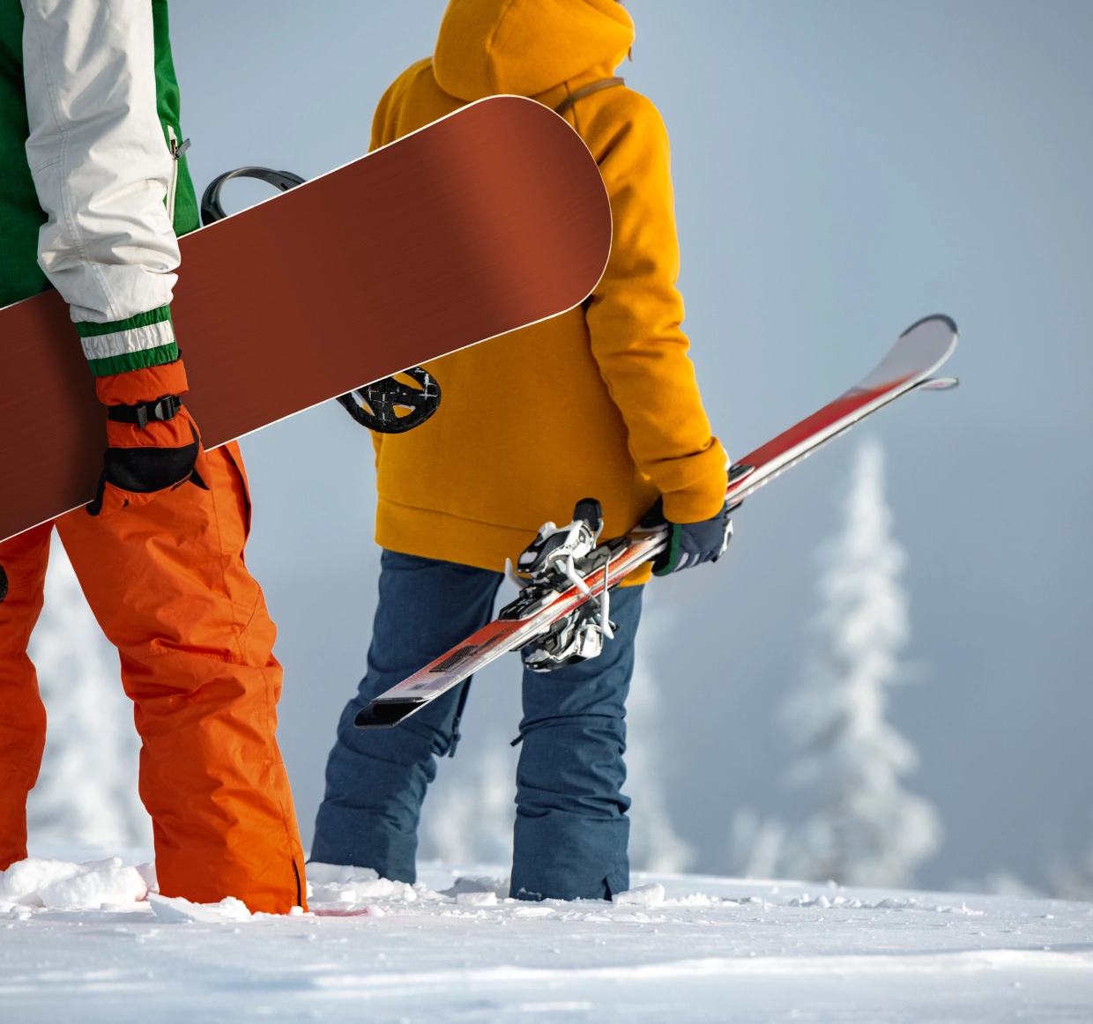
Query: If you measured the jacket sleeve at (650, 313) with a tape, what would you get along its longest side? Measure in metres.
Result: 0.61
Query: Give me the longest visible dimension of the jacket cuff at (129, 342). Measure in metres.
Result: 0.11
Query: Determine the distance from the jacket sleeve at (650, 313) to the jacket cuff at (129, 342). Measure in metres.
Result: 0.76
